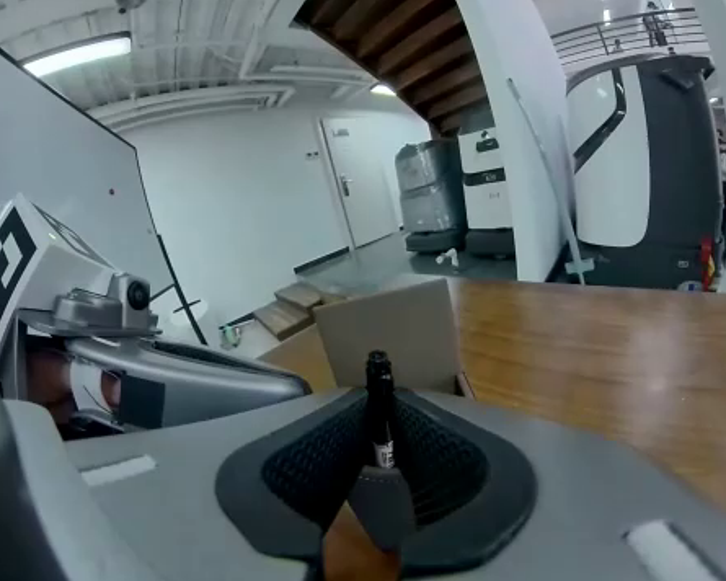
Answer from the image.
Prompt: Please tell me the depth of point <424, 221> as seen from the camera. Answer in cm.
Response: 217.8 cm

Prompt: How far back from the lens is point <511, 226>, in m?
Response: 1.468 m

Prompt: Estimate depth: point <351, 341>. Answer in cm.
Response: 14.2 cm

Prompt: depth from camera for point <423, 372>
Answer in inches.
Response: 5.6 in

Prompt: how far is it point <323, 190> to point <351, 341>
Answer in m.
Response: 3.320 m

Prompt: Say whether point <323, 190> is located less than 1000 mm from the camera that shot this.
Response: No

